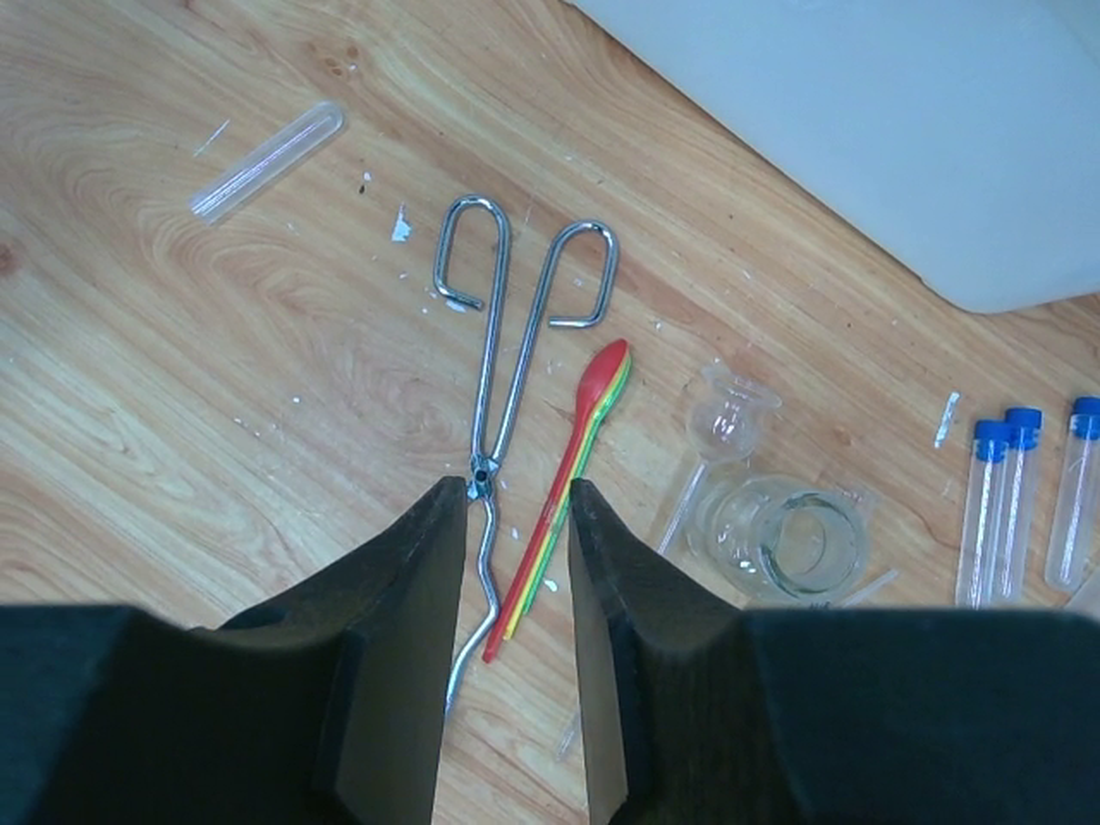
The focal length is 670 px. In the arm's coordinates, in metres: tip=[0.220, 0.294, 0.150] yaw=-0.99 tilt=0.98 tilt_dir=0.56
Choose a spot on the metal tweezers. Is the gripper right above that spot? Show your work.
Metal tweezers: pixel (487, 463)
Going straight down, the gripper lands at: (520, 490)
Offset right in the image ≈ -0.013 m
Offset up in the image ≈ 0.011 m
Image right, in the arm's axes = (cos(yaw), sin(yaw)) = (cos(-0.99), sin(-0.99)) = (0.549, -0.836)
Image up, in the arm's axes = (-sin(yaw), cos(yaw)) = (0.836, 0.549)
Move = offset right * image right + offset up * image up = -0.013 * (0.549, -0.836) + 0.011 * (0.836, 0.549) = (0.002, 0.017) m
Target = tip + move = (0.220, 0.294) + (0.002, 0.017) = (0.222, 0.311) m
Length of the move = sqrt(0.002^2 + 0.017^2) = 0.017 m
Lined up (within 0.02 m)? 0.017 < 0.02, so yes
